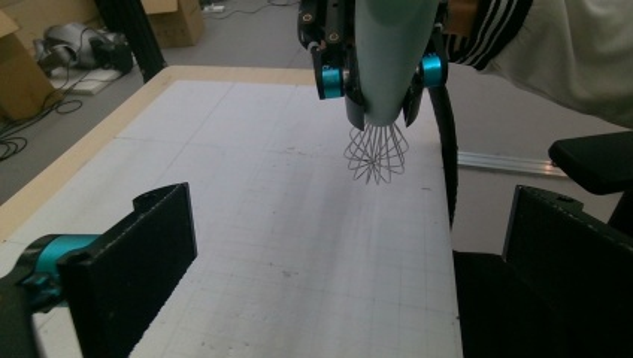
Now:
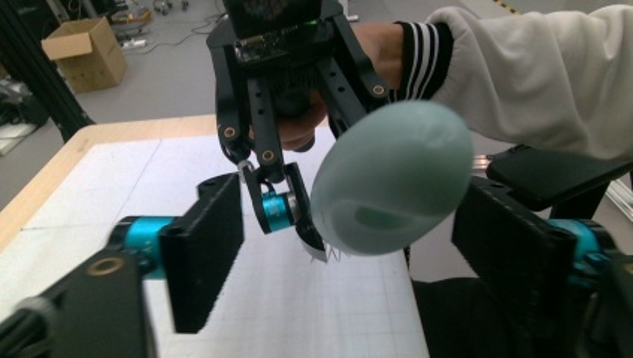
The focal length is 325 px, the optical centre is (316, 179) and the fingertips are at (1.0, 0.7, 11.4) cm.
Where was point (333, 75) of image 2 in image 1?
out of view
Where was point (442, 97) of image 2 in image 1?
[513, 49]
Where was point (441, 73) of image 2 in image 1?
[516, 22]
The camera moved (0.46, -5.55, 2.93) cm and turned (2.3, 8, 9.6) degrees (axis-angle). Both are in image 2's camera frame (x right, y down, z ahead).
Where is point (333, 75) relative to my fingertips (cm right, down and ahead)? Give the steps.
Match in image 1: out of view, so can't triangulate
Depth ≈ 17.2 cm
Right of the camera = (x - centre x) · depth / focal length = (333 - 316) · 17.2 / 325 = 0.9 cm
Down from the camera = (y - centre y) · depth / focal length = (75 - 179) · 17.2 / 325 = -5.5 cm
From the fingertips = (right, down, depth) - fingertips = (0.9, -5.5, 17.2) - (1.0, 0.7, 11.4) = (-0.1, -6.2, 5.8) cm
Would closing now pinch that exact spot? no
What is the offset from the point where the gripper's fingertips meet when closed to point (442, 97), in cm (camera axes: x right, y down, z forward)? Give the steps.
Match in image 1: (513, 49)
Lens distortion: small
Corrected for the turn = (513, 49) rotated by (-2.3, -8, -9.6) degrees = (432, 47)
Shift in y = 47 - 97 = -50 px
Pixels from centre = 47 - 179 = -132 px
Depth = (focal length · move down - pixels from centre · move ahead) / shift = (325 · (-5.55) - (-132) · 2.93) / (-50) = (-1803.75 - (-386.76)) / (-50) = -1416.99 / (-50) = 28.3 cm
Right of the camera = (x - centre x) · depth / focal length = (442 - 316) · 28.3 / 325 = 11.0 cm
Down from the camera = (y - centre y) · depth / focal length = (97 - 179) · 28.3 / 325 = -7.1 cm
From the fingertips = (right, down, depth) - fingertips = (11.0, -7.1, 28.3) - (1.0, 0.7, 11.4) = (10.0, -7.8, 16.9) cm
Would closing now pinch that exact spot? no
